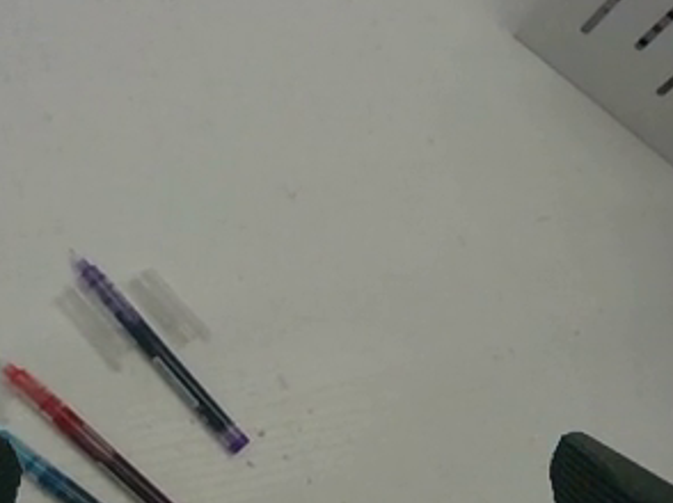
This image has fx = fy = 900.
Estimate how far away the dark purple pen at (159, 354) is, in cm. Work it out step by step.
Physical span ≈ 11.9 cm
Opposite edges: (74, 257), (241, 448)
Span in the image = √((241 − 74)² + (448 − 257)²) = 254 px
Depth = focal length × physical span ÷ span in the image = 900 × 11.9 ÷ 254 = 42.2 cm
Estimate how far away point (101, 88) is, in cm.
45.8
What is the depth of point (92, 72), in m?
0.460
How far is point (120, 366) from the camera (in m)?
0.409
